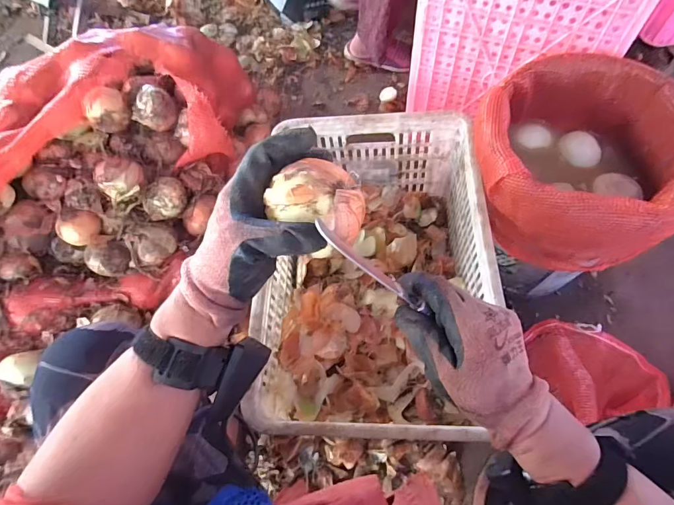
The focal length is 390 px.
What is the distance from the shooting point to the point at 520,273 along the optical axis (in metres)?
0.741

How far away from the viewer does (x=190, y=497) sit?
0.364m

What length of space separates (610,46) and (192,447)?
816 millimetres

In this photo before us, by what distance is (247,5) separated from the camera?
1249 millimetres

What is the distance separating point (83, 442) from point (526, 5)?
2.595ft

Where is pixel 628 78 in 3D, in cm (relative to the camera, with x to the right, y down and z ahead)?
(45.9, -27.4, 61.3)

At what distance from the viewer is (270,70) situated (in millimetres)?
1149

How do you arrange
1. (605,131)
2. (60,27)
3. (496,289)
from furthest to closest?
(60,27), (605,131), (496,289)

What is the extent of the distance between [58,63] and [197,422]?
790mm

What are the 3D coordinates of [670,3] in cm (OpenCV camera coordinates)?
(75.9, -56.6, 88.6)

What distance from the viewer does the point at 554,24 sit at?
627mm

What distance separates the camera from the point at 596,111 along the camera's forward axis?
0.673 metres

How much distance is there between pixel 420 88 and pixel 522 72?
270 mm

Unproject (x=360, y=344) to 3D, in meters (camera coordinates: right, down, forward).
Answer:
(0.040, 0.158, 0.676)

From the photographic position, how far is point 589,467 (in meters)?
0.282

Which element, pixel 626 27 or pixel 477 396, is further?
pixel 626 27

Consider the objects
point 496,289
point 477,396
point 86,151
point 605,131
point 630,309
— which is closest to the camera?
point 477,396

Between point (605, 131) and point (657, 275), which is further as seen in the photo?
point (657, 275)

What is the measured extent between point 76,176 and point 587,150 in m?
0.928

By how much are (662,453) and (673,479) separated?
0.063ft

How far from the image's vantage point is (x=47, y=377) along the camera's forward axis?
36.1 cm

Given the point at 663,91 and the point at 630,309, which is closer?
the point at 663,91

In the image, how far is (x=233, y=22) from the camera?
4.090ft
